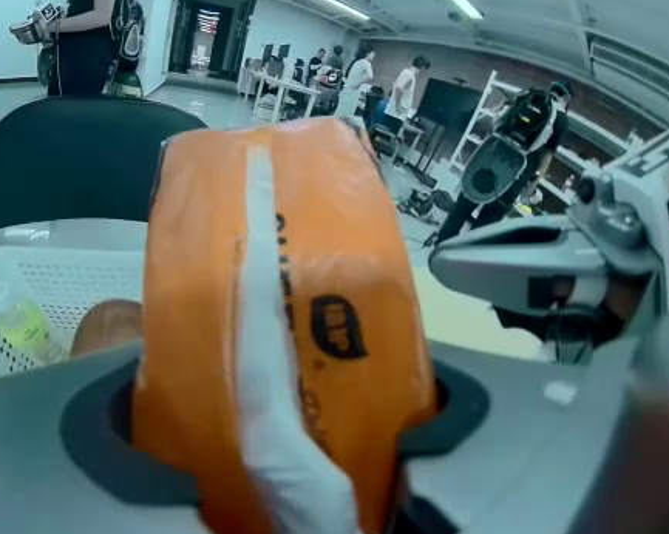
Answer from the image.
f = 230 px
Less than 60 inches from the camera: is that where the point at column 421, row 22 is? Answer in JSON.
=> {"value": false}
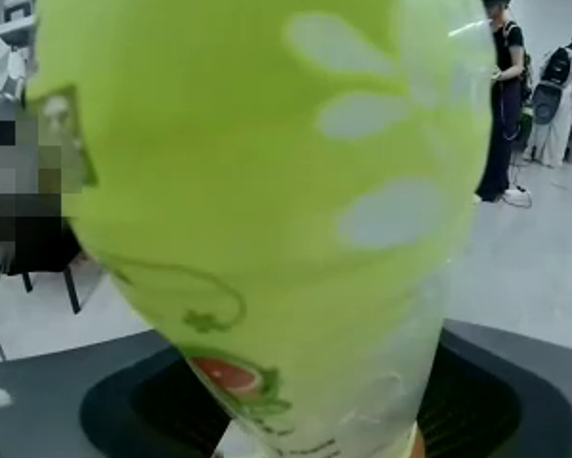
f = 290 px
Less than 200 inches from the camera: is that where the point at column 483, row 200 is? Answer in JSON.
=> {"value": true}
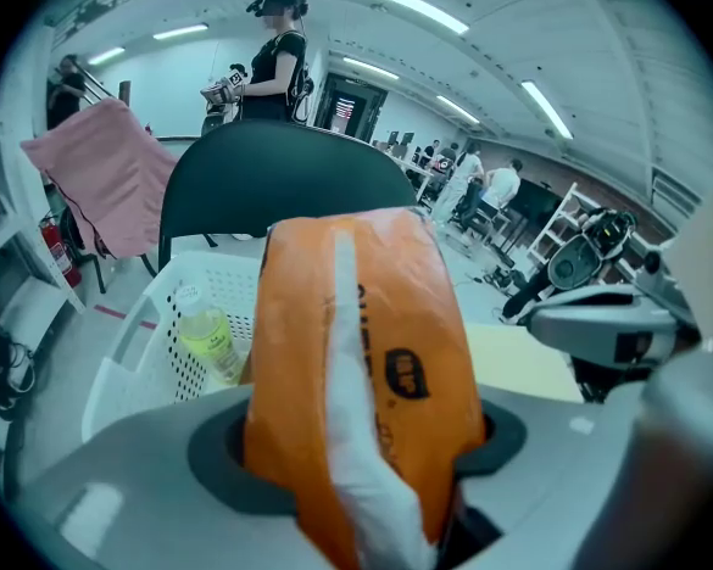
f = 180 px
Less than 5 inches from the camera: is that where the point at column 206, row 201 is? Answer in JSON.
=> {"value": false}
